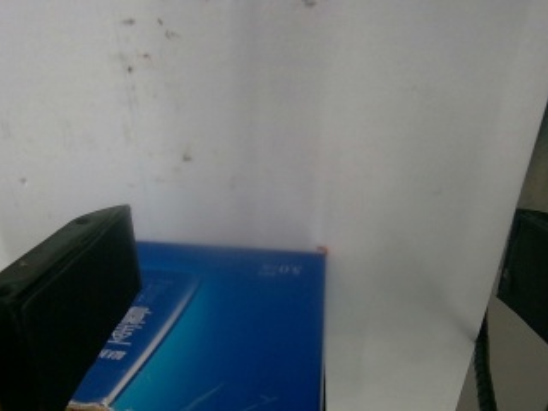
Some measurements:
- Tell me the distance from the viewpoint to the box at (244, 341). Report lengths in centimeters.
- 22.7 centimeters
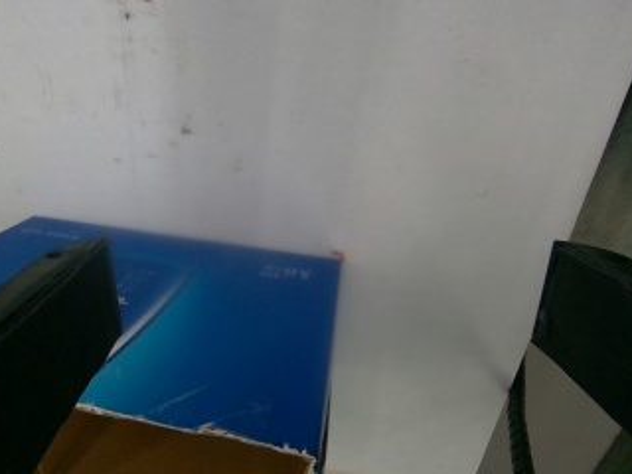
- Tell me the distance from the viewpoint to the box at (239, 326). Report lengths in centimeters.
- 22.6 centimeters
